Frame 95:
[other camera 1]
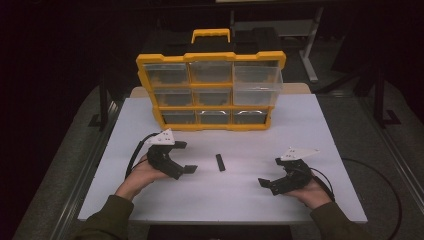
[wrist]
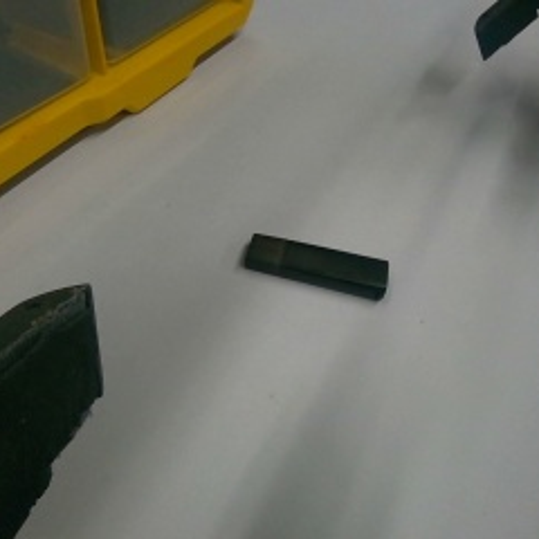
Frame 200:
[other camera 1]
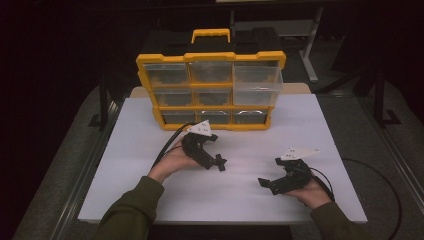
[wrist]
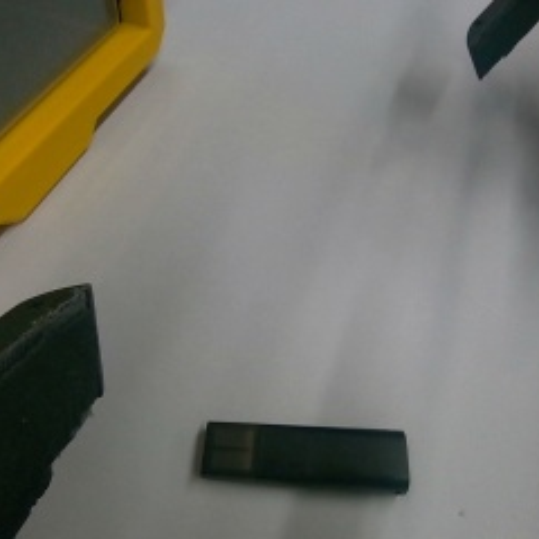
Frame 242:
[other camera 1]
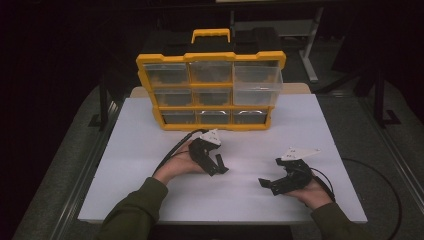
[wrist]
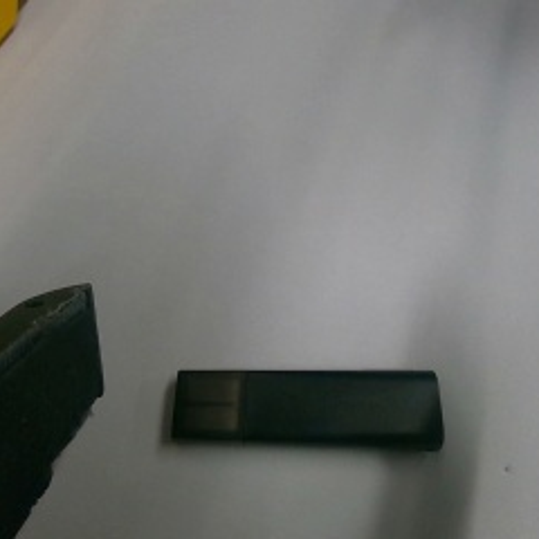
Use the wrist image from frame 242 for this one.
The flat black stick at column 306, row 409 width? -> 0.016 m
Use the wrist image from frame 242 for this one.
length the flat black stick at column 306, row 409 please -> 0.060 m
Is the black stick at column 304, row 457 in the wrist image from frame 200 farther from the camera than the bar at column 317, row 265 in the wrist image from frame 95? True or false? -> false
